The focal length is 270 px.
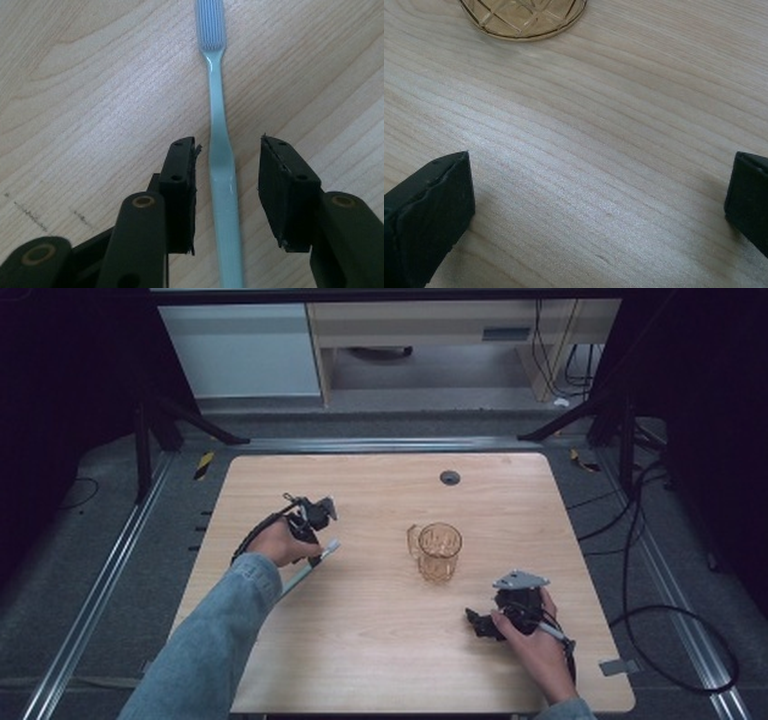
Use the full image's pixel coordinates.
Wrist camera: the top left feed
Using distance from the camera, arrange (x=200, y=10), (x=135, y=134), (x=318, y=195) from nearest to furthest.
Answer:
(x=318, y=195) → (x=200, y=10) → (x=135, y=134)

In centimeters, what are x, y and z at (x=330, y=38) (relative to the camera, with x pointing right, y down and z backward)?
(6.2, -4.7, -11.5)

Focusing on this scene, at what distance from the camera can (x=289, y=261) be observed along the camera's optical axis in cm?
14.2

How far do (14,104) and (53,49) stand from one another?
1.36 inches

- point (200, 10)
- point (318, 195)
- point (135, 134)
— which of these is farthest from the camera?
point (135, 134)

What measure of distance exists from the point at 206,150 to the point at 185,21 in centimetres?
6.0

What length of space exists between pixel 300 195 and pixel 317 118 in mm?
65

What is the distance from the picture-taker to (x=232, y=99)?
125 mm

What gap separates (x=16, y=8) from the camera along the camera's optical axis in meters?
0.122

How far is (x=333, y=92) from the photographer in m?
0.120

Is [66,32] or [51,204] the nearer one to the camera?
[66,32]

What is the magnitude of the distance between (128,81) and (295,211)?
9.3 centimetres

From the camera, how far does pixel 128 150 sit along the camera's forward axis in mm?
134

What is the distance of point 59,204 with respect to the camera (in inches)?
5.67

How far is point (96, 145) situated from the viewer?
135 mm

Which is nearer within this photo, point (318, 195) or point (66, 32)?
point (318, 195)

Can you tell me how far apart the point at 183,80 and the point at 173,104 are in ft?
0.041

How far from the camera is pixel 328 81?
0.120 metres

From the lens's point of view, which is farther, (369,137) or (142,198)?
(369,137)

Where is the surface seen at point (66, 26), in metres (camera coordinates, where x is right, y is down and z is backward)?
(-0.057, -0.054, -0.122)

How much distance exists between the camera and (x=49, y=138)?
0.445 feet

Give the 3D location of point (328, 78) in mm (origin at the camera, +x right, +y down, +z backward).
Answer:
(63, -30, -119)

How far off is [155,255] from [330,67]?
0.366 ft
